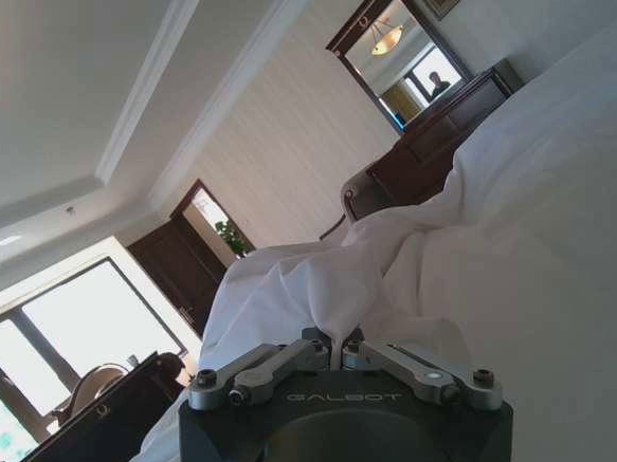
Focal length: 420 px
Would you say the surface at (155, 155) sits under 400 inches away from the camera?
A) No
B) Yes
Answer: B
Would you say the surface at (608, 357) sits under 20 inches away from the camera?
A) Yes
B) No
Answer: A
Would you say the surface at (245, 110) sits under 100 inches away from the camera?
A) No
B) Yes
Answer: A
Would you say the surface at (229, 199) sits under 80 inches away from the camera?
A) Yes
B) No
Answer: B
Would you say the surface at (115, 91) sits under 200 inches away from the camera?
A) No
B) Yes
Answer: B
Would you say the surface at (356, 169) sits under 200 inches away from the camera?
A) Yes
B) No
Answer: A
